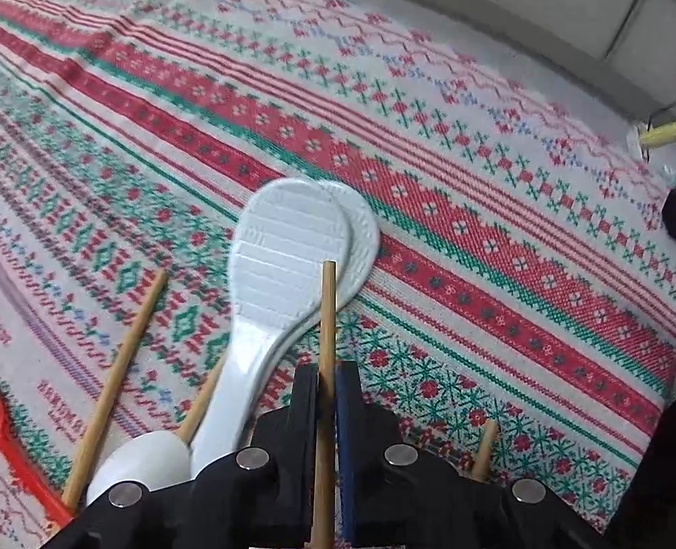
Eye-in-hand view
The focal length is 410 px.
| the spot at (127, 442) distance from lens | 14.2 cm |
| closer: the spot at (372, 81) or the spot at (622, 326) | The spot at (622, 326) |
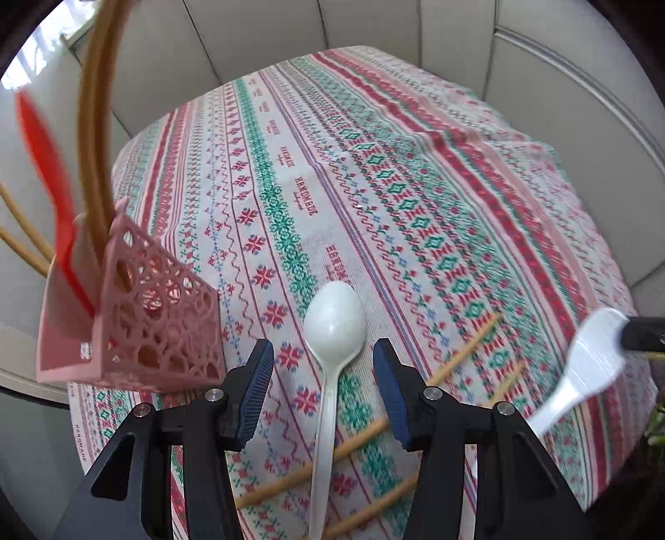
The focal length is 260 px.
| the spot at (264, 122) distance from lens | 27.0 cm |
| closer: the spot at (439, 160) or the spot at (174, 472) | The spot at (174, 472) |
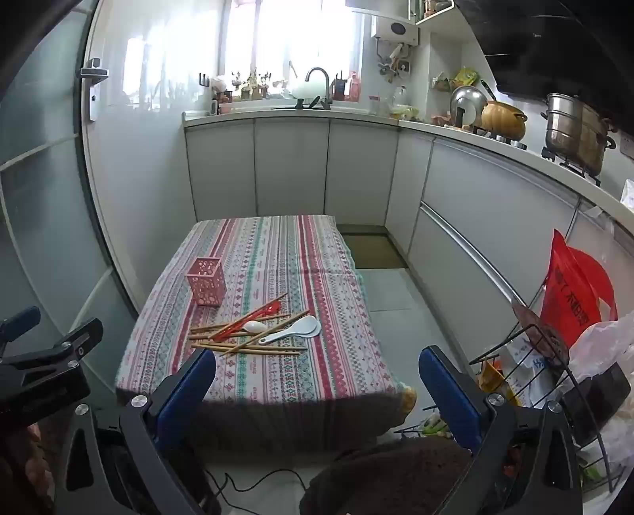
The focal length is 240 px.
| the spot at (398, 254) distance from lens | 143.6 cm |
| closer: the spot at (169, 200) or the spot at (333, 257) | The spot at (333, 257) |
